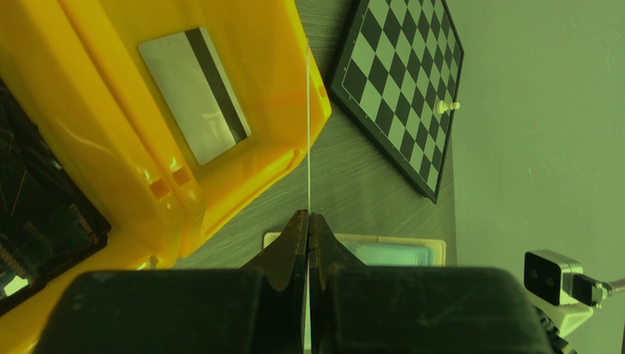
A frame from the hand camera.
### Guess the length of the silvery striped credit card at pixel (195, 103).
3.3 inches.

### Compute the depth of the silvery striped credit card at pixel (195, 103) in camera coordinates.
8.6 inches.

